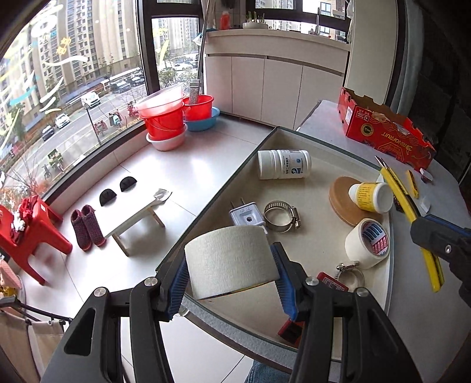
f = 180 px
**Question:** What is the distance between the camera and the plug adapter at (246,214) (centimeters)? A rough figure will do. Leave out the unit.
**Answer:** 18

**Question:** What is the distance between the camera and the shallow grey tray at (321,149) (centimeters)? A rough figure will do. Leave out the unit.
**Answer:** 27

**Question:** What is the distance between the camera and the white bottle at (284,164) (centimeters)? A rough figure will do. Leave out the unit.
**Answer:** 21

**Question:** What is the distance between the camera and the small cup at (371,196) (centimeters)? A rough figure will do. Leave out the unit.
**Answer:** 15

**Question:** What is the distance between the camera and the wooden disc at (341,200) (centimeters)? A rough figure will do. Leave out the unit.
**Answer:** 19

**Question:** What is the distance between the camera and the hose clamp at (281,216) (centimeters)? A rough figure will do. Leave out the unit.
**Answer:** 20

